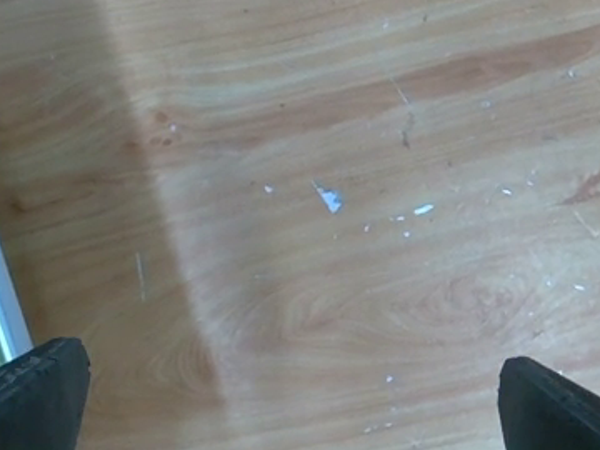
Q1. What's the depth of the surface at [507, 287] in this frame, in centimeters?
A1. Close to 32.6 centimeters.

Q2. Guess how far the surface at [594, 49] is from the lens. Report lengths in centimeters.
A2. Depth: 32.5 centimeters.

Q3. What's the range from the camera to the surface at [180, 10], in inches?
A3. 12.9 inches from the camera.

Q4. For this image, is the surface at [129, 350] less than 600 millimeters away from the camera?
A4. yes

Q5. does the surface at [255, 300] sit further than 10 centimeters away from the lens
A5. yes

